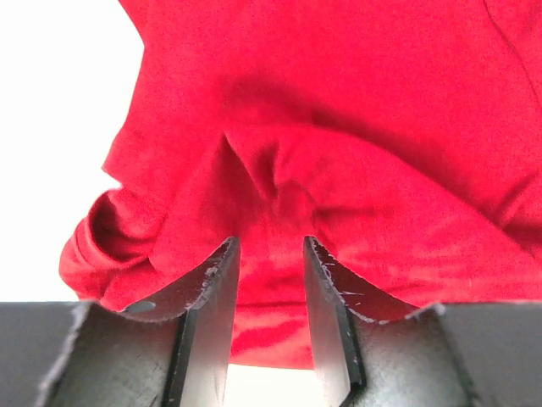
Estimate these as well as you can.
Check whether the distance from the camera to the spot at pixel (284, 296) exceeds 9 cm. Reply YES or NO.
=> YES.
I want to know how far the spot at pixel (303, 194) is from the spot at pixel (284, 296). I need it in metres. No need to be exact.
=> It's about 0.07 m.
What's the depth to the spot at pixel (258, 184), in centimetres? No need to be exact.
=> The camera is 13 cm from the spot at pixel (258, 184).
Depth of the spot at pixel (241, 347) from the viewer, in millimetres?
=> Around 192 mm.
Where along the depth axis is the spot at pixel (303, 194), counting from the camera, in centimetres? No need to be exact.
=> Looks like 14 cm.
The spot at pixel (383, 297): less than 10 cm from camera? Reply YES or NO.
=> YES.
